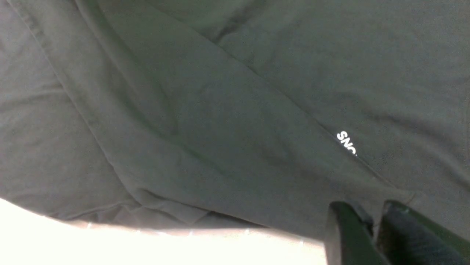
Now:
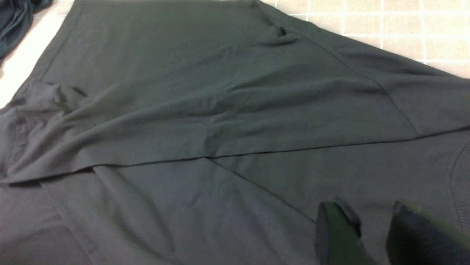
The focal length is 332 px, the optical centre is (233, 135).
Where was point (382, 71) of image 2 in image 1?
out of view
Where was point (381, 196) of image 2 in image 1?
[395, 111]
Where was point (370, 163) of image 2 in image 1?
[391, 77]
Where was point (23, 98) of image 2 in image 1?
out of view
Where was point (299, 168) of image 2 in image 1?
[317, 72]
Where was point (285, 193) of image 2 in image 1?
[297, 95]
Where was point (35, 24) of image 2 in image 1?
out of view
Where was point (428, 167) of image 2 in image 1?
[449, 89]
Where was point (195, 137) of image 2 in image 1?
[212, 24]
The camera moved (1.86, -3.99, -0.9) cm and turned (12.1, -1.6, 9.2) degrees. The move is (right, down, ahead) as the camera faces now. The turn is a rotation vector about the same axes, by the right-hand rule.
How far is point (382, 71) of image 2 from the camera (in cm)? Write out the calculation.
In image 1: out of view, so can't triangulate
Estimated depth ≈ 37.4 cm
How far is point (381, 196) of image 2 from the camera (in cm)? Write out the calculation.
In image 1: (395, 111)
Lens distortion: small
Without the rotation = (395, 111) rotated by (-12.1, 1.6, -9.2) degrees = (406, 154)
Shift in y = 154 − 196 = -42 px
Pixels from centre = 154 − 135 = 19 px
Depth = (focal length × move down − pixels from centre × move ahead) ÷ shift = (332 × (-3.99) − 19 × (-0.9)) ÷ (-42) = (-1324.68 − (-17.1)) ÷ (-42) = -1307.58 ÷ (-42) = 31.1 cm
